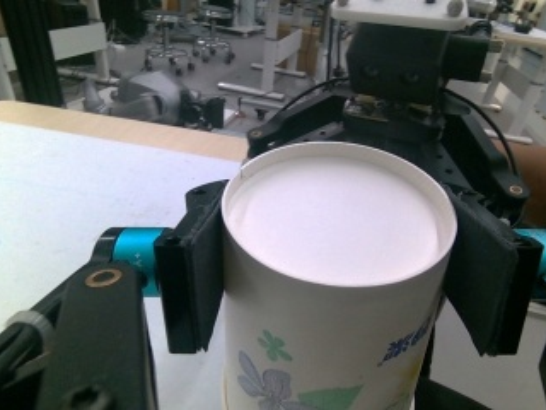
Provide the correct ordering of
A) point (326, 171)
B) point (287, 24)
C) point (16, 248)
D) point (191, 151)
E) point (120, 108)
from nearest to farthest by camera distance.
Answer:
point (326, 171) → point (16, 248) → point (191, 151) → point (120, 108) → point (287, 24)

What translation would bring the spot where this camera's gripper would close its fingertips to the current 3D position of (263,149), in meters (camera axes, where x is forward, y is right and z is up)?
(0.078, -0.022, 0.036)

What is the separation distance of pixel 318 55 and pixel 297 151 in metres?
3.29

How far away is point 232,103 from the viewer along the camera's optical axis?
2371 millimetres

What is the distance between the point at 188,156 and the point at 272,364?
41.2cm

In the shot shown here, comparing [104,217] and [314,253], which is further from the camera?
[104,217]

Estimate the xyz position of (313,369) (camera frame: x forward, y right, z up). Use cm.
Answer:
(8.4, 0.9, -3.8)

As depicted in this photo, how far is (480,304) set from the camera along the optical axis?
0.08 meters

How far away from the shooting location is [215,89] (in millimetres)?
2692

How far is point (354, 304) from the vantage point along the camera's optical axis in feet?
0.25

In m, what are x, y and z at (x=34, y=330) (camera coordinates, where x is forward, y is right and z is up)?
(0.063, -0.039, -0.021)

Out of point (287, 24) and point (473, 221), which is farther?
point (287, 24)

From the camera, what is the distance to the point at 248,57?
3637 millimetres

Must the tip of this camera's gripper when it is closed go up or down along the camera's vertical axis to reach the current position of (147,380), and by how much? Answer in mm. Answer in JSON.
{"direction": "down", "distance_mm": 17}

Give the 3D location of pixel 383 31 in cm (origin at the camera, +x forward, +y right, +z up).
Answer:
(15.2, 4.6, 7.3)

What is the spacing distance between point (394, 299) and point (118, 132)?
0.53 meters

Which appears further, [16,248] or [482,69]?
[16,248]

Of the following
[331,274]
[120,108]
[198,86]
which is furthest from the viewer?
[198,86]

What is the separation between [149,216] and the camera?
0.36 m

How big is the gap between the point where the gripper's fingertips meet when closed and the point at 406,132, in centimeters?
8.6

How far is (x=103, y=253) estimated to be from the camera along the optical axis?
8.2 cm

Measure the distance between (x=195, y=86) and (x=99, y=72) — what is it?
0.62 m

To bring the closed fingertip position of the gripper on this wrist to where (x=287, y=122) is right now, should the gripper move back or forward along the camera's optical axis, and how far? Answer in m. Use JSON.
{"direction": "forward", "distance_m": 0.077}

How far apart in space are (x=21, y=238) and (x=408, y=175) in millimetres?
333

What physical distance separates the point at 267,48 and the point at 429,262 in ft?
8.58

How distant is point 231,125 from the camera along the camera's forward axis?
213.0 centimetres

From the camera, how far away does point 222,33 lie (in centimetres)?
453.9
